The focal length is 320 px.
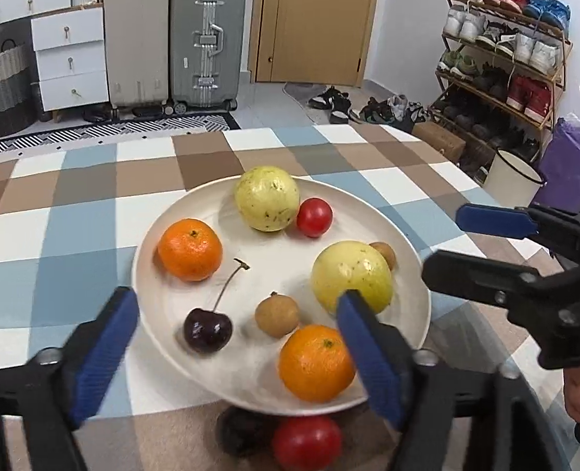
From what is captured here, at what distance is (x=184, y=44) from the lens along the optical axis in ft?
4.234

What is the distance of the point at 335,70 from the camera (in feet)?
7.609

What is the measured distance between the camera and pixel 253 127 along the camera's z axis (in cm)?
157.2

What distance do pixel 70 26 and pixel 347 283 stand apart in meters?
1.645

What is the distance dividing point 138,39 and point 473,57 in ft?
5.987

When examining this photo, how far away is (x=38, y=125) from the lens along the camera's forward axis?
1.301 m

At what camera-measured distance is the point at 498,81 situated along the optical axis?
4.271 ft

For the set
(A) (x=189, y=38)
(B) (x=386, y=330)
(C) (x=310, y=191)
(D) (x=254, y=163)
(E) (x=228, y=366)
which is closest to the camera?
(B) (x=386, y=330)

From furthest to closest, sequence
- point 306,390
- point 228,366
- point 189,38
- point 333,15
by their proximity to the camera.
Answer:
1. point 333,15
2. point 189,38
3. point 228,366
4. point 306,390

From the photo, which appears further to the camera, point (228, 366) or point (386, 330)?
point (228, 366)

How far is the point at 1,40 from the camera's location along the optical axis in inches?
37.12

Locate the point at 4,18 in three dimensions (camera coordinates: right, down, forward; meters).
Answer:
(-1.308, -1.017, 0.773)

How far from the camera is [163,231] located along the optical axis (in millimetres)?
242

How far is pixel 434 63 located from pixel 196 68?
1578 millimetres

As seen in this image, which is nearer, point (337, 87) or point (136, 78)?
point (136, 78)

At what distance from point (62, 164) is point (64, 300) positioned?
0.212 metres

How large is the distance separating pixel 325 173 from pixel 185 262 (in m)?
0.234

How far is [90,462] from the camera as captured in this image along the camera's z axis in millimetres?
123

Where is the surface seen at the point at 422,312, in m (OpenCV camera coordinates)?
(0.101, 0.059, 0.222)

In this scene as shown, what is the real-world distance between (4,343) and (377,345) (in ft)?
0.790

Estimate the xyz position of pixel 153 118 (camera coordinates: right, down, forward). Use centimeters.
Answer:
(-71.3, -62.0, 150.1)

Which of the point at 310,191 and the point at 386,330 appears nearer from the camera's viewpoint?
the point at 386,330

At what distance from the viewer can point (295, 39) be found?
2.026 meters
